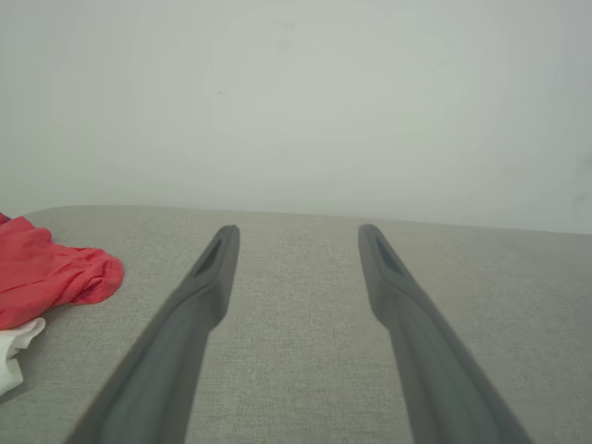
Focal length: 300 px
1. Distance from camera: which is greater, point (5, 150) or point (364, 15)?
point (5, 150)
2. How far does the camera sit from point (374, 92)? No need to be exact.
555 mm
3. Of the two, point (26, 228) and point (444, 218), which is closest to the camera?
point (26, 228)
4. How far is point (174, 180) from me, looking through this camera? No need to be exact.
625 mm
